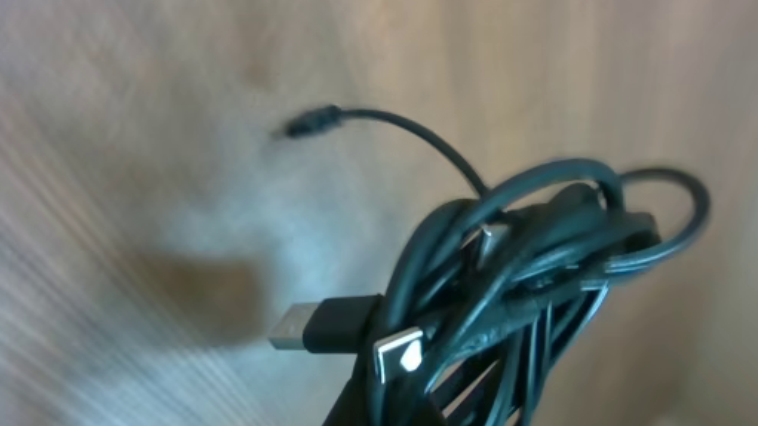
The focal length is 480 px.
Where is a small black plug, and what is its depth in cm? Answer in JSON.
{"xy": [318, 120], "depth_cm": 22.1}
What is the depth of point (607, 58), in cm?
29.7
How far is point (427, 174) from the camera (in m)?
0.27
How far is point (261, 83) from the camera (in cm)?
20.0
